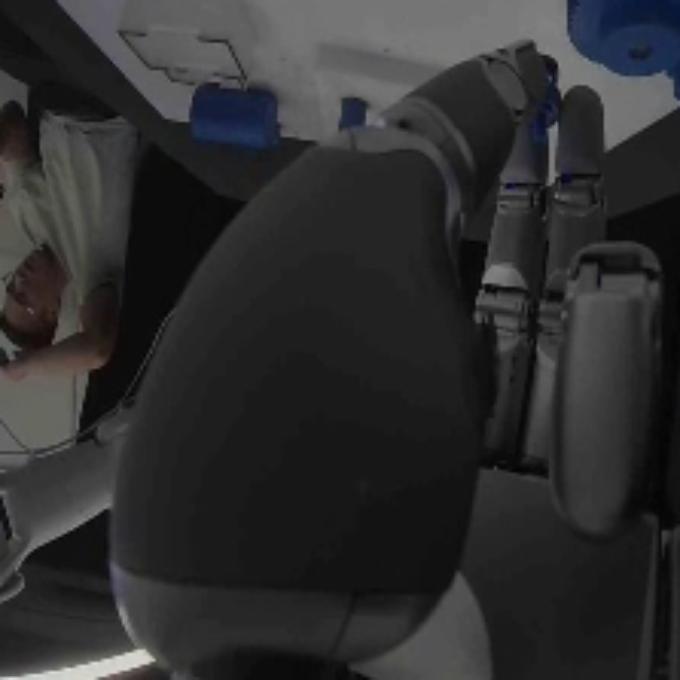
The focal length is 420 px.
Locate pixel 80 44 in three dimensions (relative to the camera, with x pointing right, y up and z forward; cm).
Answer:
(-20.8, 16.1, 25.6)

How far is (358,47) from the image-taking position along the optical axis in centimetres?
19.8

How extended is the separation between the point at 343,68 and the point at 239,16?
0.059 m

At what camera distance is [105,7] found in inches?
7.77

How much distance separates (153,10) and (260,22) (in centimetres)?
5.8

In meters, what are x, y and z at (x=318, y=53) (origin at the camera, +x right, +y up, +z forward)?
(-0.016, 0.122, 0.204)

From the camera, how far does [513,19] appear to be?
0.148 meters

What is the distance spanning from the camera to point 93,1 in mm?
192

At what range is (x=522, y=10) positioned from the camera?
14.1cm

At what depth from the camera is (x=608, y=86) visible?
17.2 cm

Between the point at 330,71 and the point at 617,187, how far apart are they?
0.904ft

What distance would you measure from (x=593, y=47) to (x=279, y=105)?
8.84 inches

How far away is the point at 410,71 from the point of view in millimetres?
201

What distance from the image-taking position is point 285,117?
0.310 meters

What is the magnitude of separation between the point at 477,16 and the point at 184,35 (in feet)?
0.476

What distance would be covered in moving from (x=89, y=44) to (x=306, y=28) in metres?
0.190

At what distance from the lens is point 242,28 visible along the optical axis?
0.184m

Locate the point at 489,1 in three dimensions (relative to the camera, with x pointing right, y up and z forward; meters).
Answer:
(0.060, 0.114, 0.142)
